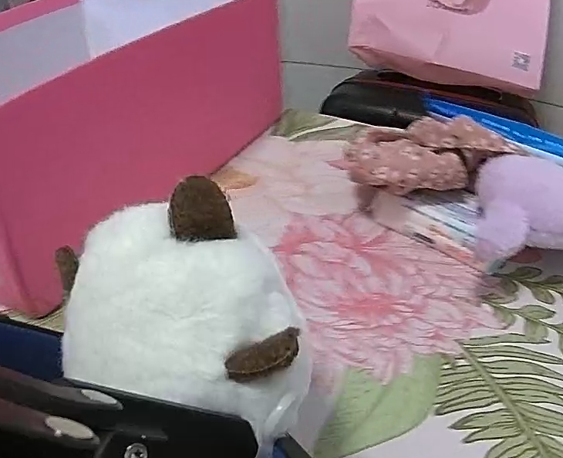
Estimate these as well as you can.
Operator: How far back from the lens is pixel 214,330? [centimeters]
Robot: I'd estimate 12.0 centimeters.
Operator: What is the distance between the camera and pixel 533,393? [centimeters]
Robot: 22.3 centimeters, roughly.
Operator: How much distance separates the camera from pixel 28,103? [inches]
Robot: I'd estimate 8.8 inches.
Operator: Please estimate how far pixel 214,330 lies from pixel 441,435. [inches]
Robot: Straight line: 5.1 inches.
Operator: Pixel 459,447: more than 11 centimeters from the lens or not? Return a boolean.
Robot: True
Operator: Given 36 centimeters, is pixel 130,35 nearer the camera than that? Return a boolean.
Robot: False
